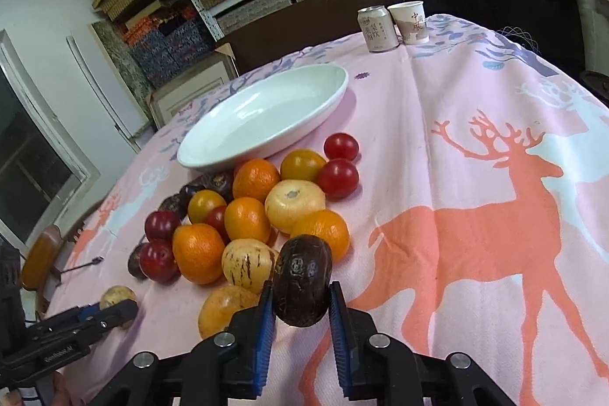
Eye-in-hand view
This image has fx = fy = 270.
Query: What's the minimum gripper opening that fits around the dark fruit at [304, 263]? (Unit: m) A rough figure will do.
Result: Around 0.02 m
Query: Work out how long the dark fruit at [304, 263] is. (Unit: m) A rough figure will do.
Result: Around 0.04 m
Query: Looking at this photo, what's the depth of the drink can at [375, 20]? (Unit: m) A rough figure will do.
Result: Around 0.38 m
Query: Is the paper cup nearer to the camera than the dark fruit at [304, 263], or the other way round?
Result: The dark fruit
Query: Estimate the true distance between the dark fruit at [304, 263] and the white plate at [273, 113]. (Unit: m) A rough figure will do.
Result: Around 0.33 m
